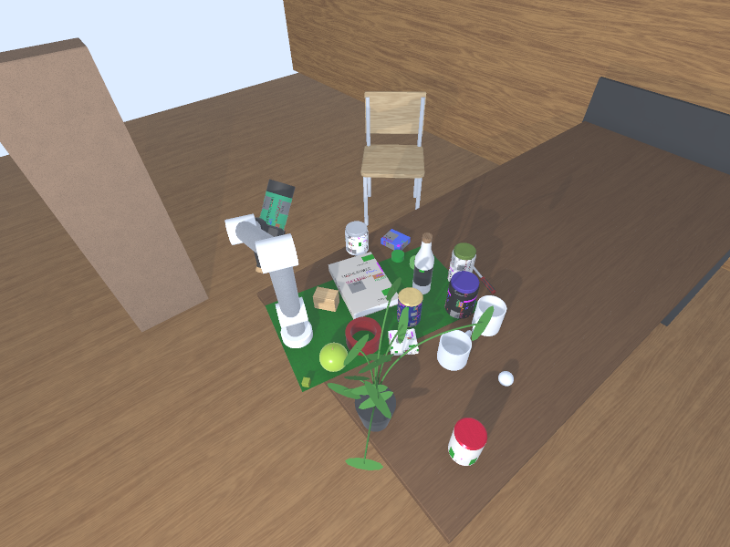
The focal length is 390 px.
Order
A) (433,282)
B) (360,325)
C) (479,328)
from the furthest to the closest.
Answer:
(433,282)
(360,325)
(479,328)

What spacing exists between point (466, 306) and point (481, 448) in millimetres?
433

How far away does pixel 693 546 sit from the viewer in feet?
5.16

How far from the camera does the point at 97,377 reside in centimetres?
216.2

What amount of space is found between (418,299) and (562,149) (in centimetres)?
134.0

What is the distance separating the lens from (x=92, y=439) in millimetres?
1925

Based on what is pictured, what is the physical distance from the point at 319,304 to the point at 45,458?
1.71 m

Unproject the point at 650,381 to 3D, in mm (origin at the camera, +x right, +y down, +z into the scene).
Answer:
(1509, 572, 2071)

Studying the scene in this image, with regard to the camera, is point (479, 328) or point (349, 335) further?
point (349, 335)

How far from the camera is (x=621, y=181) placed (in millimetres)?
1736

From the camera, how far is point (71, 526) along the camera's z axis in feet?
5.48

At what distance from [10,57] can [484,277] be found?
184.8 centimetres

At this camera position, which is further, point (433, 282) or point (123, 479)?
point (123, 479)

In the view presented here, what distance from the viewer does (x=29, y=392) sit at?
211.0 cm

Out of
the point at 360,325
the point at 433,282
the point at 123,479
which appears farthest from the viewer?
the point at 123,479

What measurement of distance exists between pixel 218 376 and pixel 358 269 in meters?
1.26

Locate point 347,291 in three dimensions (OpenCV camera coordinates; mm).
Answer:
(-58, 58, 1284)

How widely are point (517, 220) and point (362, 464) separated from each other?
1152 millimetres

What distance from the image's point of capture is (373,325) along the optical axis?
1.17 metres

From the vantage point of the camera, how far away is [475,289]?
1.14 meters

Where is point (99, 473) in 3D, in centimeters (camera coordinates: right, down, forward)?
(-123.4, 92.9, 181.6)

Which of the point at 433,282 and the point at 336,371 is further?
the point at 433,282

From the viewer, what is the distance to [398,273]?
1.38m
